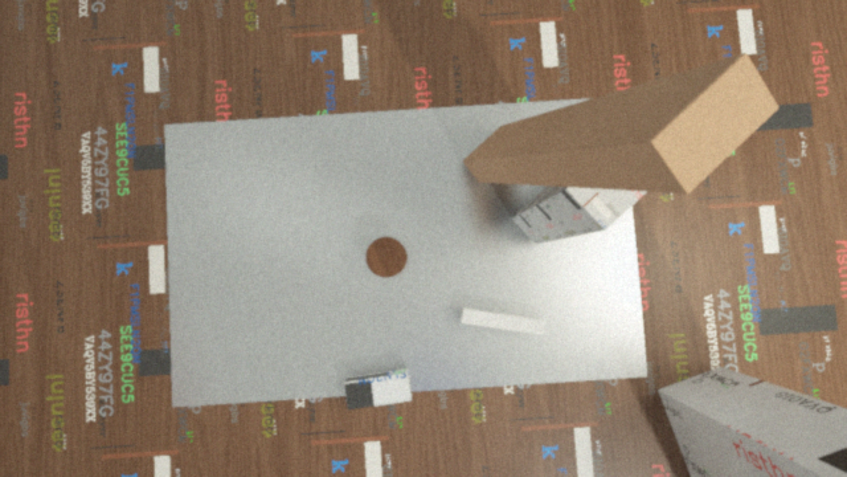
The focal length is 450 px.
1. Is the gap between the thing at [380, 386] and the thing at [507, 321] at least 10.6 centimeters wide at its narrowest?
nope
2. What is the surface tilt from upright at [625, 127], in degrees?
~16°
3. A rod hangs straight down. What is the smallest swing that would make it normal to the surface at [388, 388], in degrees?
~0°
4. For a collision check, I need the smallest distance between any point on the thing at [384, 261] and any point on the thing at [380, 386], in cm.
~8.2 centimeters
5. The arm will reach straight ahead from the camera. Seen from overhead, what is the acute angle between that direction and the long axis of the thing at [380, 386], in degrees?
~81°
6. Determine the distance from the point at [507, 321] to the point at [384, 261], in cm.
~11.7 centimeters
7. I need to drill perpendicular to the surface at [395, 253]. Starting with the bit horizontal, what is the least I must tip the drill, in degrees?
~90°
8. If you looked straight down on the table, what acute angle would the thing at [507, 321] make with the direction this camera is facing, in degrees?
~82°
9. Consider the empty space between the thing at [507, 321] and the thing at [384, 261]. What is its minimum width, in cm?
~6.2 centimeters
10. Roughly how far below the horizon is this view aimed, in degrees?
~86°
